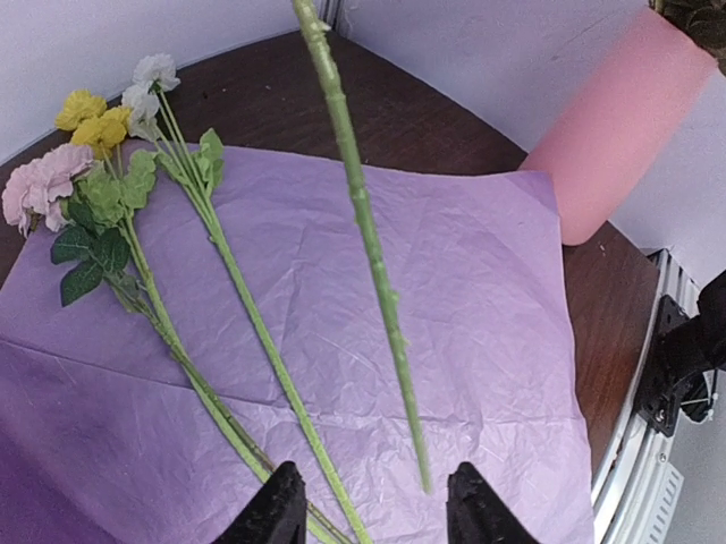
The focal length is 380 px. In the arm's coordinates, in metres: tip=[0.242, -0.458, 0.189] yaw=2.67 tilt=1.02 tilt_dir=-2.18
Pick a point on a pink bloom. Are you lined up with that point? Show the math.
Pink bloom: at (51, 180)
Spot straight below the gripper: (319, 493)
Offset right in the image: about -0.255 m
Offset up in the image: about 0.187 m
Image right, in the arm's axes = (cos(yaw), sin(yaw)) = (cos(2.67), sin(2.67)) = (-0.891, 0.454)
Image up, in the arm's axes = (-sin(yaw), cos(yaw)) = (-0.454, -0.891)
Move = offset right * image right + offset up * image up = -0.255 * (-0.891, 0.454) + 0.187 * (-0.454, -0.891) = (0.142, -0.282) m
Goal = tip + move = (0.242, -0.458) + (0.142, -0.282) = (0.384, -0.740) m
Length of the move = sqrt(0.142^2 + (-0.282)^2) = 0.316 m
Lined up (within 0.02 m)? 0.316 >= 0.02, so no
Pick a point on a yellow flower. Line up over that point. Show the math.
Yellow flower: at (102, 133)
Spot straight below the gripper: (319, 493)
Offset right in the image: about -0.274 m
Offset up in the image: about 0.299 m
Image right, in the arm's axes = (cos(yaw), sin(yaw)) = (cos(2.67), sin(2.67)) = (-0.891, 0.454)
Image up, in the arm's axes = (-sin(yaw), cos(yaw)) = (-0.454, -0.891)
Move = offset right * image right + offset up * image up = -0.274 * (-0.891, 0.454) + 0.299 * (-0.454, -0.891) = (0.108, -0.391) m
Goal = tip + move = (0.242, -0.458) + (0.108, -0.391) = (0.350, -0.849) m
Length of the move = sqrt(0.108^2 + (-0.391)^2) = 0.406 m
Lined up before the move (within 0.02 m)? 0.406 >= 0.02, so no
